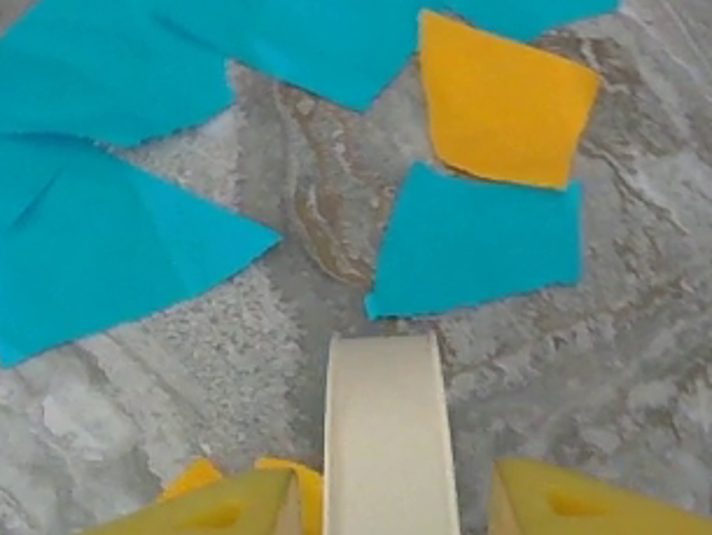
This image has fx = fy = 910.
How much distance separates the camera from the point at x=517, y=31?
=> 0.311 m.
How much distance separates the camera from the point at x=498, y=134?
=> 0.293 m.
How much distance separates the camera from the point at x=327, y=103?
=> 0.283 m.
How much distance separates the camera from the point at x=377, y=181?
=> 0.279 m.
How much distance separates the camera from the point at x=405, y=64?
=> 0.295 m.
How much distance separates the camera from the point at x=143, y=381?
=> 0.243 m.
